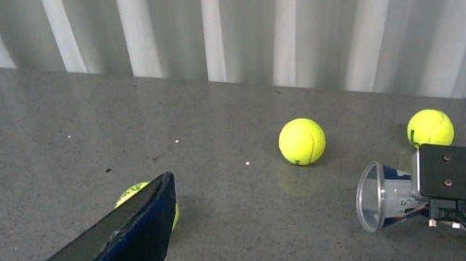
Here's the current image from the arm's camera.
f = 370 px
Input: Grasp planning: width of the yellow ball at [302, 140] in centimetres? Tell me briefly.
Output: That'd be about 6.5 cm.
